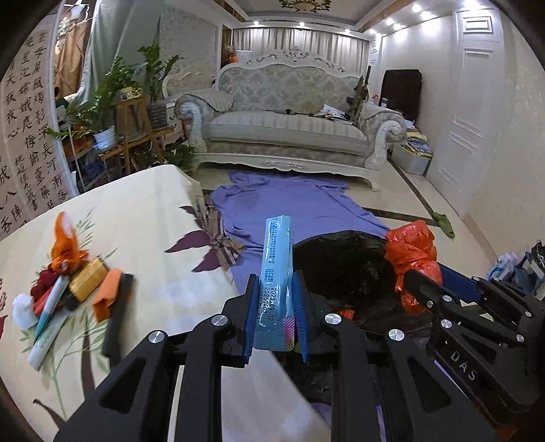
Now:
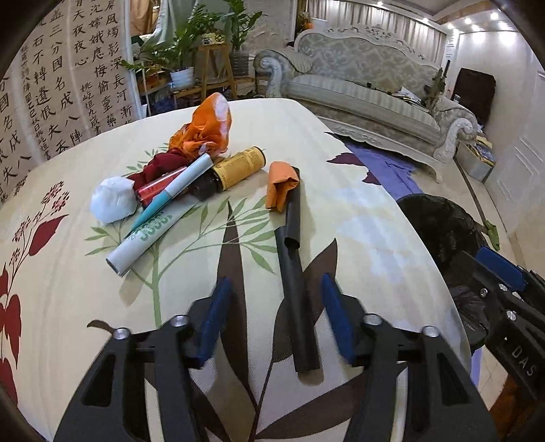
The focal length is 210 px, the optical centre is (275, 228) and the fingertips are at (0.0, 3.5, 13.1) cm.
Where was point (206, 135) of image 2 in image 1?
[64, 252]
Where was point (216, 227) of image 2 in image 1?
[79, 336]
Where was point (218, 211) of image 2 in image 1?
[80, 321]
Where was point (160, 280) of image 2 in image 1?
[57, 375]
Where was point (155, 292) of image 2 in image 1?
[56, 383]
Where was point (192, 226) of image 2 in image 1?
[67, 334]
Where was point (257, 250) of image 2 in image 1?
[100, 356]
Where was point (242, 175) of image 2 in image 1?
[92, 286]
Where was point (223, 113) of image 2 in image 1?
[68, 231]
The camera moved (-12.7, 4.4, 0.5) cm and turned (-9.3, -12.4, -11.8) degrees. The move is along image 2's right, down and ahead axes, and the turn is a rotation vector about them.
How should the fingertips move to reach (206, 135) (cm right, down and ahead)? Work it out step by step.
In image 1: (64, 252)
Lens distortion: too large to triangulate
Estimated depth ≈ 17.1 cm
Right of the camera ≈ -6.3 cm
Down from the camera ≈ -8.5 cm
From the fingertips = (right, down, depth) − fingertips = (-6.3, -8.5, 17.1) − (0.0, 3.5, 13.1) = (-6.3, -12.0, 4.0) cm
Between the fingers? no
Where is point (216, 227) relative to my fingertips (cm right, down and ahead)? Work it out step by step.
In image 1: (79, 336)
Lens distortion: too large to triangulate
Estimated depth ≈ 15.4 cm
Right of the camera ≈ -4.5 cm
Down from the camera ≈ -0.1 cm
From the fingertips = (right, down, depth) − fingertips = (-4.5, -0.1, 15.4) − (0.0, 3.5, 13.1) = (-4.5, -3.6, 2.3) cm
Between the fingers? no
